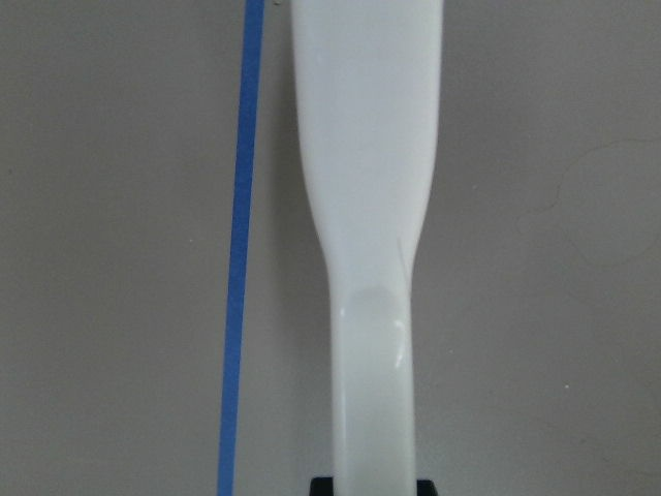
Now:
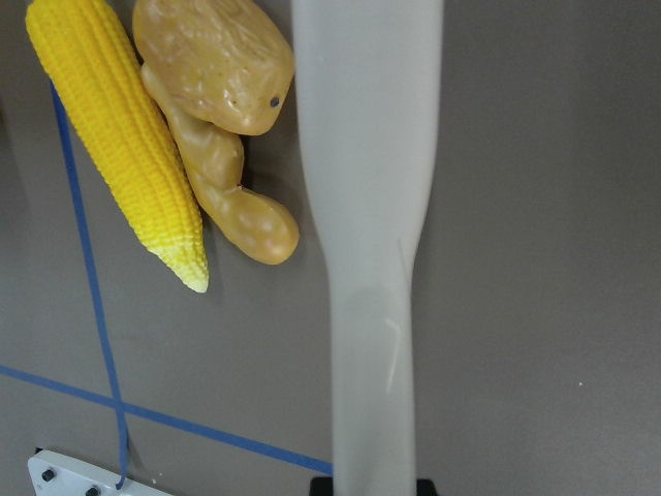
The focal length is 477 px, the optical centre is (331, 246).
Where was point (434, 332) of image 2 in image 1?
[25, 400]
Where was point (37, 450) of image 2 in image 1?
out of view
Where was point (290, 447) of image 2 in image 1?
out of view
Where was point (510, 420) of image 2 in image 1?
[93, 474]
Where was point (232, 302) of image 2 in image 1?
out of view
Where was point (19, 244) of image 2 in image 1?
out of view
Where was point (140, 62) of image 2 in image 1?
out of view
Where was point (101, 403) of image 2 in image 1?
out of view
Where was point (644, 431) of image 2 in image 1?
[189, 471]
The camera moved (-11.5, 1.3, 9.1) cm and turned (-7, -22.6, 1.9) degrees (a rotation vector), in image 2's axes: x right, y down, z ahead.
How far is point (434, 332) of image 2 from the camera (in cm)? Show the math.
Same point in image 1: (25, 400)
Lens distortion: small
With the camera's turn undone = (25, 400) rotated by (7, 22.6, -1.9) degrees = (254, 326)
Parallax in x = 254 - 434 = -180 px
Pixels from centre = 254 - 331 = -77 px
Depth = (focal length * move right - pixels from centre * move ahead) / parallax = (477 * (-11.5) - (-77) * 9.1) / (-180) = (-5485.5 - (-700.7)) / (-180) = -4784.8 / (-180) = 26.6 cm
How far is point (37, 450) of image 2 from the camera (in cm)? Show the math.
Same point in image 1: out of view, so can't triangulate
Depth ≈ 48.3 cm
